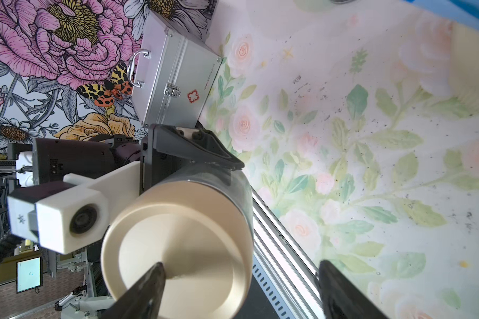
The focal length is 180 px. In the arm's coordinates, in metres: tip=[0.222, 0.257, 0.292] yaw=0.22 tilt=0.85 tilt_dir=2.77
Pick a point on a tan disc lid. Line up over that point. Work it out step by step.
Tan disc lid: pixel (182, 226)
Going straight down, the gripper lands at: (242, 268)
Gap right in the picture ≈ -0.014 m
Gap up in the picture ≈ 0.025 m
Picture right, in the arm's axes = (cos(yaw), sin(yaw)) = (cos(0.22), sin(0.22)) = (0.976, 0.218)
Picture up, in the arm's axes = (-sin(yaw), cos(yaw)) = (-0.218, 0.976)
Move = gap right × picture right + gap up × picture up = -0.014 × (0.976, 0.218) + 0.025 × (-0.218, 0.976) = (-0.019, 0.021) m
Goal = tip + move = (0.222, 0.257) + (-0.019, 0.021) = (0.203, 0.278) m
Distance to move = √((-0.019)² + 0.021²) = 0.028 m
Already lined up (within 0.02 m)? 0.028 ≥ 0.02, so no
